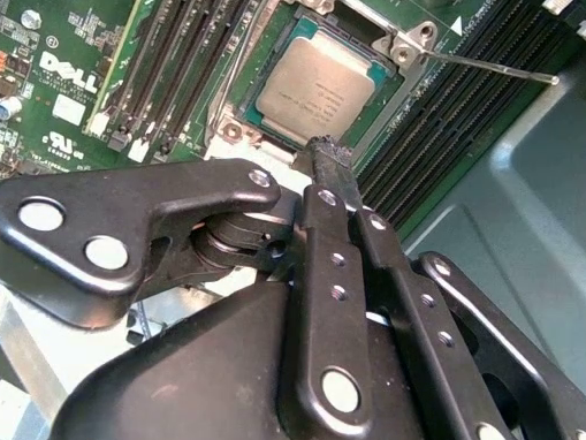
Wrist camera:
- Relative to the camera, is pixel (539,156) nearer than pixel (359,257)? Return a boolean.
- False
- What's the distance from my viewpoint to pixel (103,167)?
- 0.230 meters.
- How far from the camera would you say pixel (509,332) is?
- 0.106 meters.
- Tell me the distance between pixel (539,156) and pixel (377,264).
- 0.138 meters.
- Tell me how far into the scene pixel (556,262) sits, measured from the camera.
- 0.168 meters.
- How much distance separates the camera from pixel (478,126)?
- 0.217 meters.
